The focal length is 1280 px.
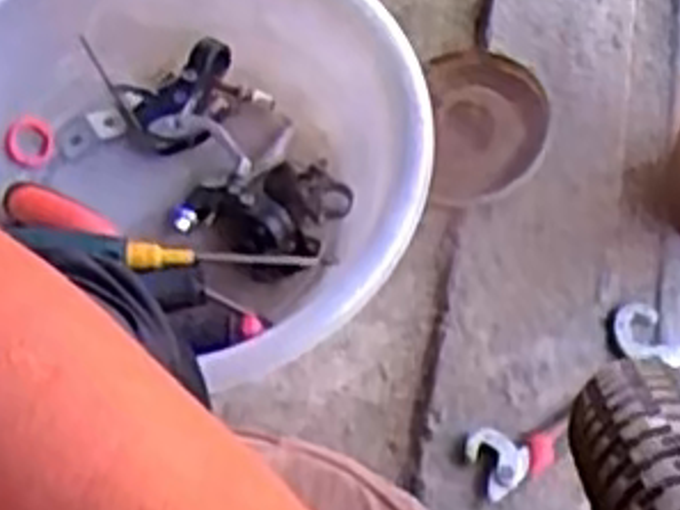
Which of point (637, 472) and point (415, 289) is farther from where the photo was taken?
point (415, 289)

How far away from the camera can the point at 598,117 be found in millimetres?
1011

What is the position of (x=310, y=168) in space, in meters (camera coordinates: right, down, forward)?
(-0.022, -0.067, 0.980)

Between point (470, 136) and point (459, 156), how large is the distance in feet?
0.066

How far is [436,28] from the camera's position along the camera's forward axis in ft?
3.515

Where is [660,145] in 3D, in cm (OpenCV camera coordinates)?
(25.6, -8.7, 100.0)

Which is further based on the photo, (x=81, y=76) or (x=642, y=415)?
(x=81, y=76)

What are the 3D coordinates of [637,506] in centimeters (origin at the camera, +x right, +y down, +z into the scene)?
(10.0, 8.5, 43.0)

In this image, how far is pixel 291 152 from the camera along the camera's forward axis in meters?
0.997

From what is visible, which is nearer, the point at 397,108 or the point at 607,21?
the point at 397,108

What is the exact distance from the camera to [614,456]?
46.2cm

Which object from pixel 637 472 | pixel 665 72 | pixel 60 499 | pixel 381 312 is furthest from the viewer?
pixel 665 72

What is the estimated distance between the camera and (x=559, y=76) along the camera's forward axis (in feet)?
3.377

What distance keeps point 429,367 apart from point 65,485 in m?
0.669

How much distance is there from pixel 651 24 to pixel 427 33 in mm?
191

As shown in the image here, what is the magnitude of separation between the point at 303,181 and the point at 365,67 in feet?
0.323

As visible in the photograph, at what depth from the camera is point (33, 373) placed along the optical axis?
27.8 centimetres

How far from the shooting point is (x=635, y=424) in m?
0.469

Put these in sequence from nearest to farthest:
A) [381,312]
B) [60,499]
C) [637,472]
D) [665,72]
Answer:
[60,499] → [637,472] → [381,312] → [665,72]

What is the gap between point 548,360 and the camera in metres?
0.903

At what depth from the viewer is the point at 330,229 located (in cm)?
95.5

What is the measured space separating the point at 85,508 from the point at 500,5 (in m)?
0.874

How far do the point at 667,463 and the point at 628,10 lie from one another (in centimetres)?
69.9
